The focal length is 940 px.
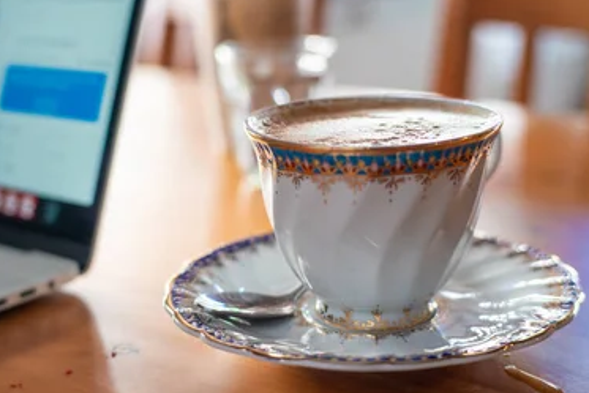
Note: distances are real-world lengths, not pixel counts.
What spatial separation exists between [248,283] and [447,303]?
4.0 inches

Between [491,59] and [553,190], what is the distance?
1.91 m

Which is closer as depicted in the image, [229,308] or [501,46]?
[229,308]

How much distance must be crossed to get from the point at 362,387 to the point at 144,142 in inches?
23.1

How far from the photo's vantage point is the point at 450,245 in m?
0.42

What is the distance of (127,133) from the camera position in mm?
986

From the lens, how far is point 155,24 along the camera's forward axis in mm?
2466

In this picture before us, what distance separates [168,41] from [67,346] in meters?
1.11

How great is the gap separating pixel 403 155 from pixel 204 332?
0.11 m

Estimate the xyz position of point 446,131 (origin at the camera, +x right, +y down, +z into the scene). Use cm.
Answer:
(7, -3, 42)

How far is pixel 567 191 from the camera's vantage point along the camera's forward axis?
29.1 inches

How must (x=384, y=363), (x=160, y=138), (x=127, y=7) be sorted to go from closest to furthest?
(x=384, y=363)
(x=127, y=7)
(x=160, y=138)

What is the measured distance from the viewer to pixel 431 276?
1.38 feet

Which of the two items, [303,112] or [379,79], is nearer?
[303,112]

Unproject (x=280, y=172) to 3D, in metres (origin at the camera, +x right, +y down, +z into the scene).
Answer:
(-0.01, -0.01, 0.41)

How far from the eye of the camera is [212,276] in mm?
478

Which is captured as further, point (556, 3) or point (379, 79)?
point (379, 79)

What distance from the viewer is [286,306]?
45cm

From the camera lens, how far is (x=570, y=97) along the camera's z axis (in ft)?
7.79

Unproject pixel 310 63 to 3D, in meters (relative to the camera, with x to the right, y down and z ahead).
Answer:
(0.01, -0.11, 0.80)

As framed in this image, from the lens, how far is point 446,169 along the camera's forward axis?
0.39m

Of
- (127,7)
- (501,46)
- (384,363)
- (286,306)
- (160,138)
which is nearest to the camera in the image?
(384,363)

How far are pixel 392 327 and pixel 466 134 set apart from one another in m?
0.09
